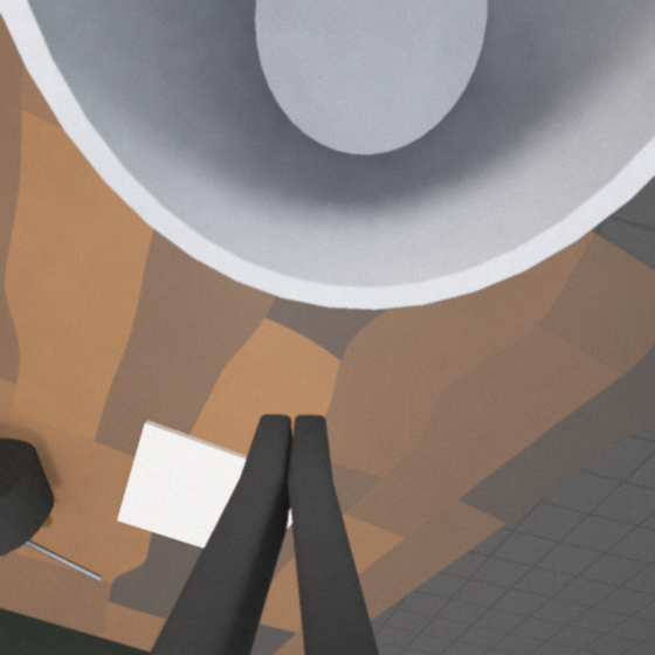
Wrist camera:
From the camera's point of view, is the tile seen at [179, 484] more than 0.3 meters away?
No.

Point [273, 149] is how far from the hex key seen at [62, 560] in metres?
Roughly 0.332 meters.

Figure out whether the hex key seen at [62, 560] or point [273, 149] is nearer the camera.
Point [273, 149].

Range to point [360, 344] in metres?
Roughly 0.172 meters.

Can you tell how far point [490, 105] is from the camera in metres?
Roughly 0.088 meters.

